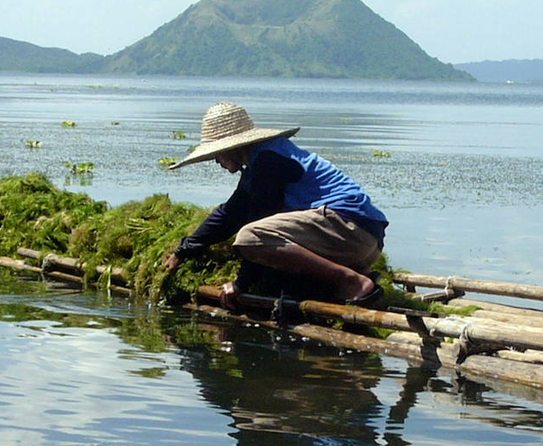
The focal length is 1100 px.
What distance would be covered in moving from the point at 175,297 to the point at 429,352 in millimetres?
2665

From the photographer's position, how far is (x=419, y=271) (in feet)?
36.5

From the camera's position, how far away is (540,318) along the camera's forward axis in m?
7.92

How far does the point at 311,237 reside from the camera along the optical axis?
7362 mm

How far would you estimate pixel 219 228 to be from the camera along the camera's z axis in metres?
7.81

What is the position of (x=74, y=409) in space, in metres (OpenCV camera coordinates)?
(-1.02, 0.96, 5.63)

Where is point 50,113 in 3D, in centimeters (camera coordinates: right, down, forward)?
(-964, -479, 4773)

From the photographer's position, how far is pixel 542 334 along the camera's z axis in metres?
6.07

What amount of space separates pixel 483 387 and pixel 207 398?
5.32 feet

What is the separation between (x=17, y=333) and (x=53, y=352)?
2.20ft

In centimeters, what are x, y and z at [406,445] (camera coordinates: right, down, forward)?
(64, 106, 523)

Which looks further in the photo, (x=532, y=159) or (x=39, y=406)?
(x=532, y=159)

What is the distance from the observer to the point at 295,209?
7.54m

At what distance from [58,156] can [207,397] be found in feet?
61.9

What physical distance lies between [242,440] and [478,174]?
1730 centimetres

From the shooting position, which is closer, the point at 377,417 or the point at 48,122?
the point at 377,417

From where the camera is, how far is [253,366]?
691cm

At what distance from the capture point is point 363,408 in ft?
19.5

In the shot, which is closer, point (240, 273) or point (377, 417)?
point (377, 417)

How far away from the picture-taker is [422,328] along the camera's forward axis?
22.3 ft

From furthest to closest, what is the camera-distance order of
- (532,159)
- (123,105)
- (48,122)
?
(123,105)
(48,122)
(532,159)

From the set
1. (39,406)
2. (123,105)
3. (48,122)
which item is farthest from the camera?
(123,105)

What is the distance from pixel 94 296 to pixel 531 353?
13.6 feet
